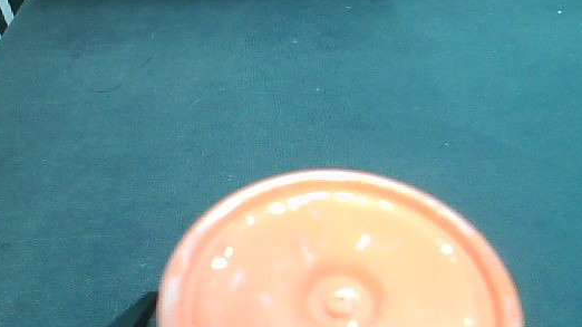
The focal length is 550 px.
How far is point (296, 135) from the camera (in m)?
0.610
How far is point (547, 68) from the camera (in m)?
0.713
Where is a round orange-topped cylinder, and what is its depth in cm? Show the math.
Location: (341, 321)
Edge pixels: (158, 315), (521, 315)
Size in the image = 521 − 158 = 363 px
Physical size ≈ 5.3 cm
Depth = focal length × physical size / size in the image = 550 × 5.3 / 363 = 8.0 cm
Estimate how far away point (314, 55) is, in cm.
73.1
